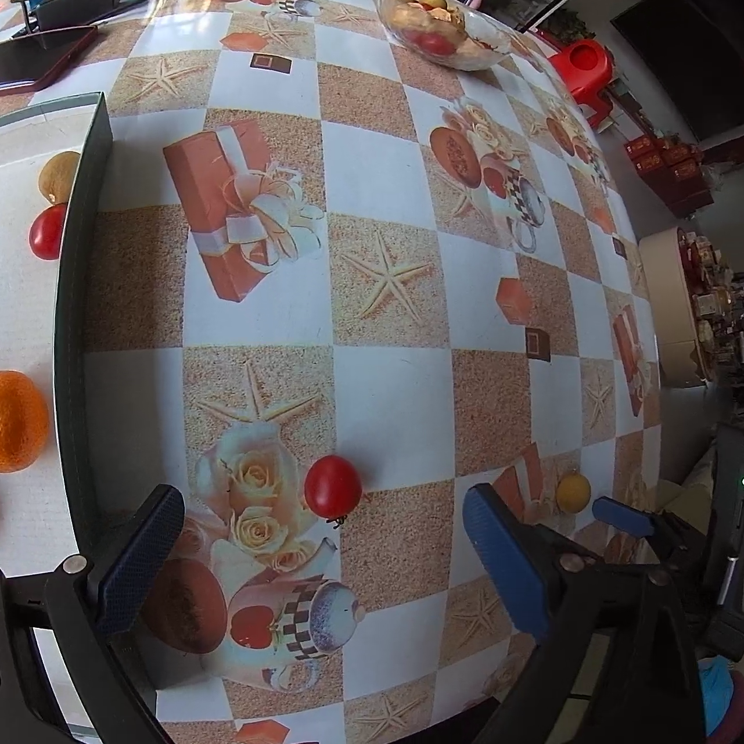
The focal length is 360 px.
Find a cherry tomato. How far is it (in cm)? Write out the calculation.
Location: (331, 483)
Endpoints: (313, 512), (352, 463)
Size in pixels = √((352 − 313)² + (512 − 463)²) = 63 px
True size ≈ 2.4 cm
Depth = focal length × true size / size in pixels = 360 × 2.4 / 63 = 13.7 cm
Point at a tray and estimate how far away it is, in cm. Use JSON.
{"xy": [69, 319], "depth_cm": 9.8}
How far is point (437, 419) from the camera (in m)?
0.162
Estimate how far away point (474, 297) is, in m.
0.173
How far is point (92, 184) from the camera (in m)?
0.105
